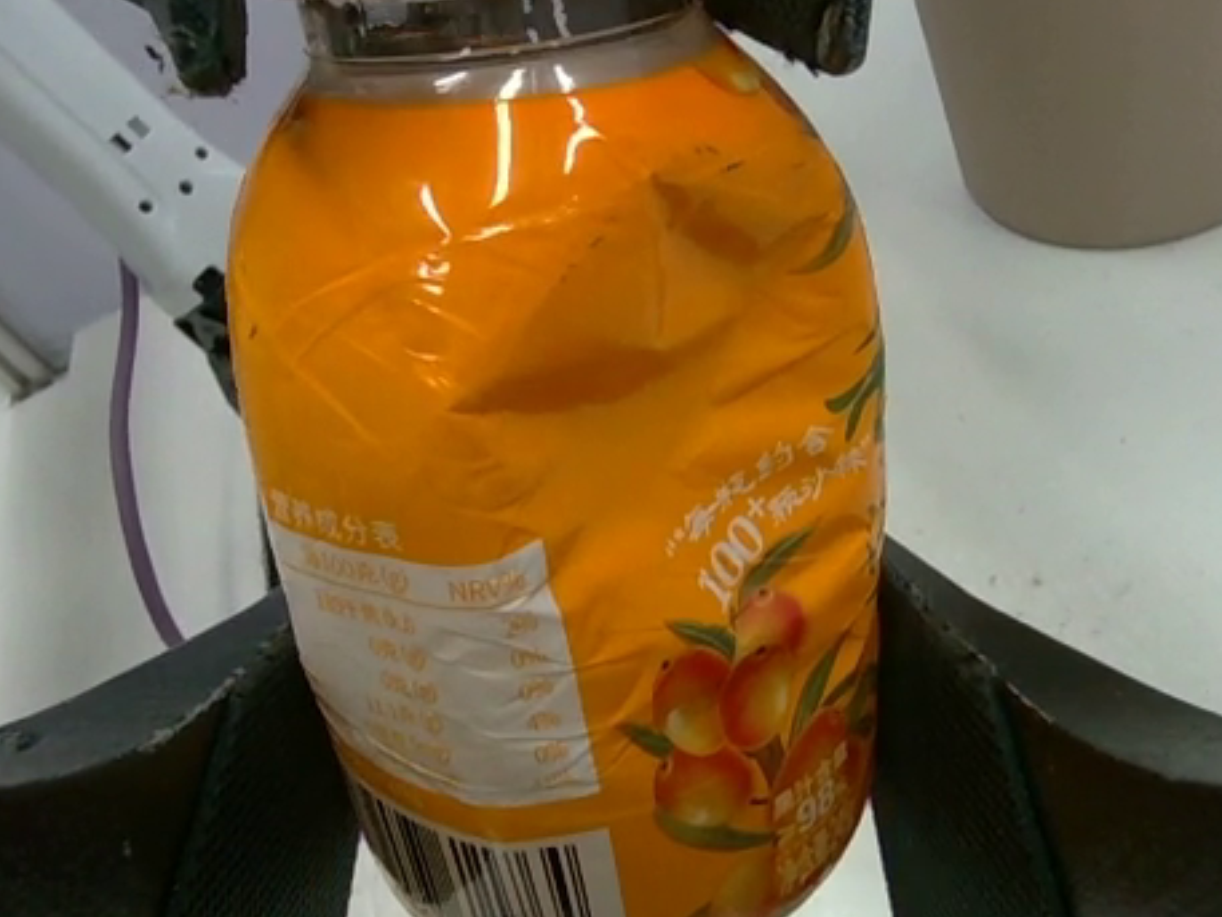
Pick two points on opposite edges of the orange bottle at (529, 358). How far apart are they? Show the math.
Physical span ≈ 5.7 cm
Edges: (237, 364), (882, 351)
Span in the image = √((882 - 237)² + (364 - 351)²) = 645 px
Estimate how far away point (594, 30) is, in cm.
7.9
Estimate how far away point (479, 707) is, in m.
0.087
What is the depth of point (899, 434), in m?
0.461
